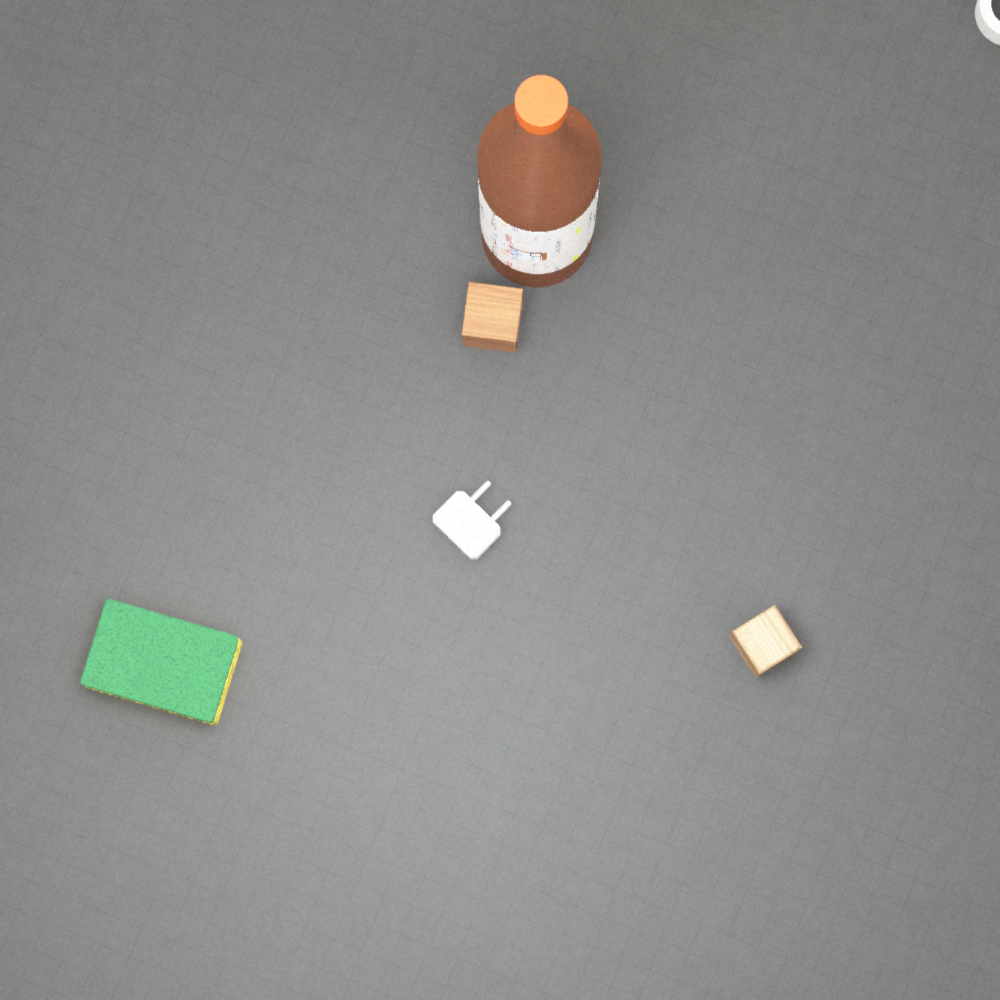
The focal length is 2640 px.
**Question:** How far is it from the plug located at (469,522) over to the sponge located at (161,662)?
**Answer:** About 0.22 m

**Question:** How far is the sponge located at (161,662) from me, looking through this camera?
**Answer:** About 1.73 m

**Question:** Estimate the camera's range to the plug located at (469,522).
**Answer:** About 1.75 m

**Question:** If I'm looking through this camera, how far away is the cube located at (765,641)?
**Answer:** About 1.72 m

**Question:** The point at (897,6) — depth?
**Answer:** About 1.82 m

